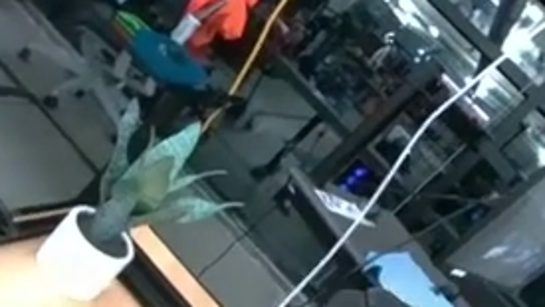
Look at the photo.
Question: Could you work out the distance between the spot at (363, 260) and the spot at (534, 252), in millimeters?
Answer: approximately 377 millimeters

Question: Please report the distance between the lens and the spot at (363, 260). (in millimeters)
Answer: approximately 1318 millimeters

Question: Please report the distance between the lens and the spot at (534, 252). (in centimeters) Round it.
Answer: approximately 135 centimeters

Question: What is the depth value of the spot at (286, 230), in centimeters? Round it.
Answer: approximately 377 centimeters

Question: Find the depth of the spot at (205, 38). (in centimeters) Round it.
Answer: approximately 284 centimeters

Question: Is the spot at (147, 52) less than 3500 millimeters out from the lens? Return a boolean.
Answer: true

